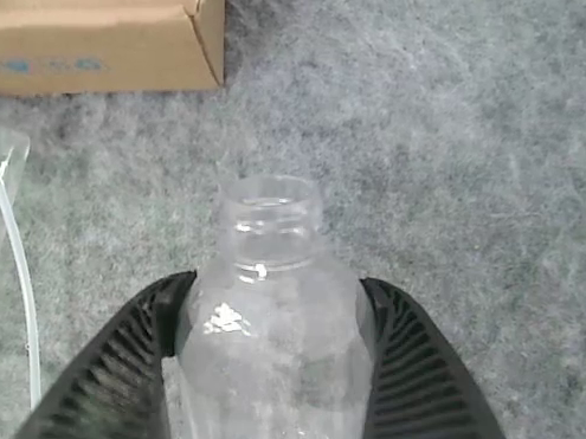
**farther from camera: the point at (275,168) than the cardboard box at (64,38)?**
yes

